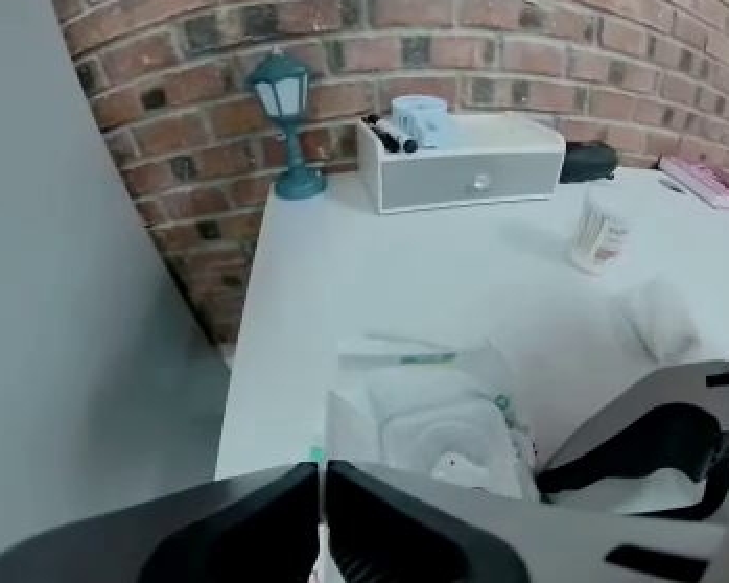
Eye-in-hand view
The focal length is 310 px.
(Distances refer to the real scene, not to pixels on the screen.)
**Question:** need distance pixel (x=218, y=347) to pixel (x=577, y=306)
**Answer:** 72 centimeters.

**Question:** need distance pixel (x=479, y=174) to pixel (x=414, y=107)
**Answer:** 12 centimeters.

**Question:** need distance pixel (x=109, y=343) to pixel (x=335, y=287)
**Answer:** 27 centimeters.

